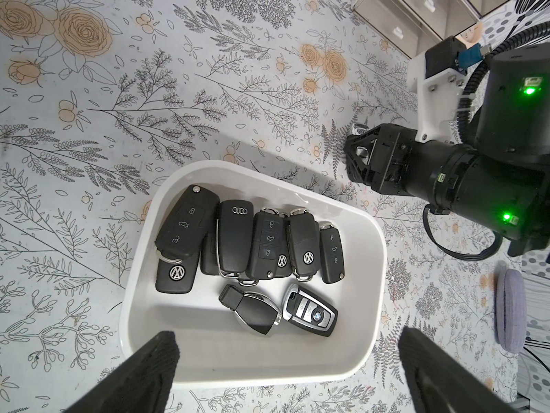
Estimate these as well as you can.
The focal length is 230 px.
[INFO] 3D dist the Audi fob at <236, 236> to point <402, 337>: 16 cm.
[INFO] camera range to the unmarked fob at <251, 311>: 25 cm.
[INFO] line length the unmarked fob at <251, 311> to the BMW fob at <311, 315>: 8 cm.
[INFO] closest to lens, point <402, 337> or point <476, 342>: Point <402, 337>.
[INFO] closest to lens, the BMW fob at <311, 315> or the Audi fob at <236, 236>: The Audi fob.
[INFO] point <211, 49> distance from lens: 26 cm.
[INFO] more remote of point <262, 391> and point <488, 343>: Point <488, 343>.
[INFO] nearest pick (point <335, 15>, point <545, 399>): Point <335, 15>.
